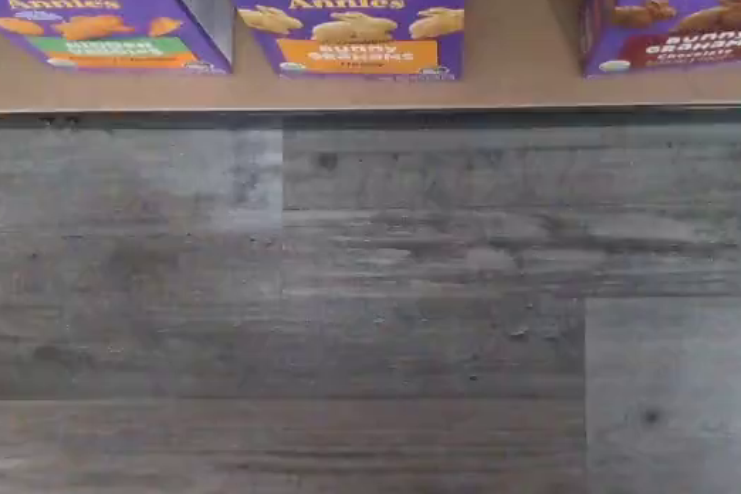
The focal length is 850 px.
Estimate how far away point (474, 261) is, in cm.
69.9
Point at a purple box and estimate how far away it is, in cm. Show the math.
Position in the image: (388, 31)
Edges: (256, 31), (463, 31)
Apparent size = 463 - 256 = 207 px
Real size ≈ 13.1 cm
Distance = focal length * real size / apparent size = 850 * 13.1 / 207 = 53.8 cm
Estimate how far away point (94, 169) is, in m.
0.726
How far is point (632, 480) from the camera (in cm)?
68.4
